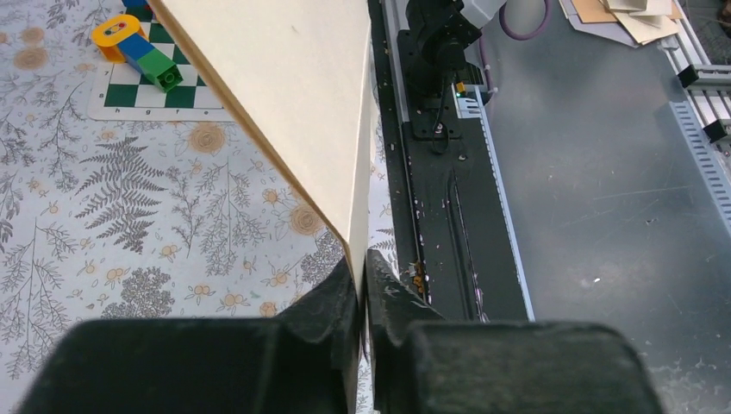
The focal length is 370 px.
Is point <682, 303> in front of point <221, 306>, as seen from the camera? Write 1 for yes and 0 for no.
0
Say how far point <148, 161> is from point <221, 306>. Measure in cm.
20.7
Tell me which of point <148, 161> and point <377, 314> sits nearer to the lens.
point <377, 314>
